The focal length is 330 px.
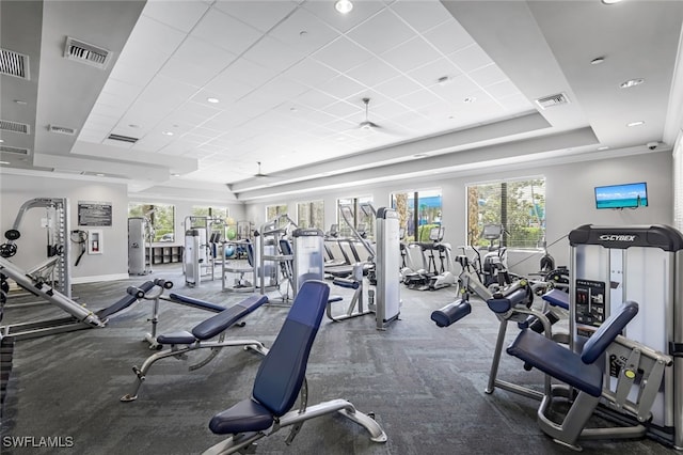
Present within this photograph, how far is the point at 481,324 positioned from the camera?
451 cm

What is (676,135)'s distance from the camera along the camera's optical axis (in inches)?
181

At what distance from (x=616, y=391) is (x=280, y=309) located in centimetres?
436

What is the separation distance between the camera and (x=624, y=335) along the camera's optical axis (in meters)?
2.24

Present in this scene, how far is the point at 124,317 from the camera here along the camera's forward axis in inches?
194

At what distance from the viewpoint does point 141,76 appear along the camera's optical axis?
4000 millimetres

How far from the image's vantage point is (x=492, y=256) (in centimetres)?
665

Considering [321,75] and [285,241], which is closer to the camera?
[321,75]

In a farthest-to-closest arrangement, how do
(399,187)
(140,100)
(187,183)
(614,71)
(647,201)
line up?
1. (187,183)
2. (399,187)
3. (647,201)
4. (140,100)
5. (614,71)

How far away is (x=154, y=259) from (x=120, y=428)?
12.1 m

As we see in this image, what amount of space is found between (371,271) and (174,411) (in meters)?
3.19

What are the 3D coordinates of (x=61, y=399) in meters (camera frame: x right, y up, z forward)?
(-2.20, -1.35, 2.56)

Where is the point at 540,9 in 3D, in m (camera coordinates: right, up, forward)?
(1.32, 1.44, 2.16)

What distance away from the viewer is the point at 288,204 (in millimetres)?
13180

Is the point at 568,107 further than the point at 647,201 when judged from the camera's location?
No

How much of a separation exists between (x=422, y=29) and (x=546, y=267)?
521 cm

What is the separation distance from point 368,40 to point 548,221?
5750mm

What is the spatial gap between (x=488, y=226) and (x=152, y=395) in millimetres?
6363

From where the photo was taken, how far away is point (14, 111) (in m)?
3.90

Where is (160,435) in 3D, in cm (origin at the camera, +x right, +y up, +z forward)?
(-117, -134, 211)

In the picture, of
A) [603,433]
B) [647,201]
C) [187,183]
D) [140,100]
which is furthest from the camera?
[187,183]

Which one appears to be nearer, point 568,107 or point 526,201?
point 568,107

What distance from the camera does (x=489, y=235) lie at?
670 centimetres
